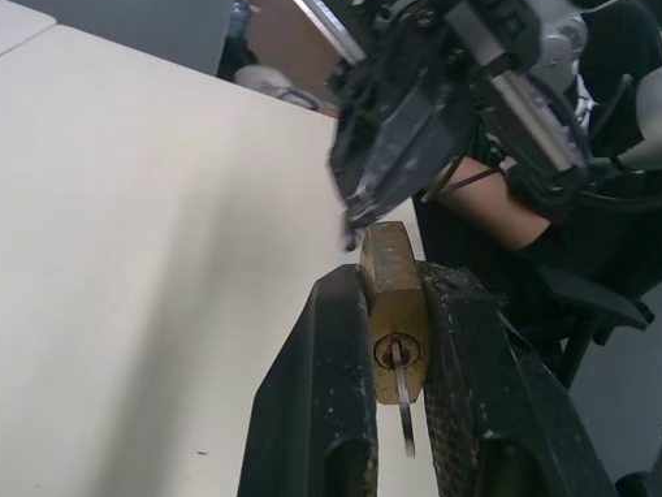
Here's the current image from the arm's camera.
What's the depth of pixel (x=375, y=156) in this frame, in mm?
Roughly 121 millimeters.
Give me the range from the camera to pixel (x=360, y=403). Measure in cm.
About 6.2 centimeters.
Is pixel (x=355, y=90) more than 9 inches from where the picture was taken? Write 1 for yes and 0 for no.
0
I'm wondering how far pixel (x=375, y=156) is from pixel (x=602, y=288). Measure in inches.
Estimated: 31.9 inches.
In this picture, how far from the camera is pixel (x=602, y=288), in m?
Looks like 0.806 meters.
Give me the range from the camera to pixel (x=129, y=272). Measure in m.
Close to 0.298 meters.
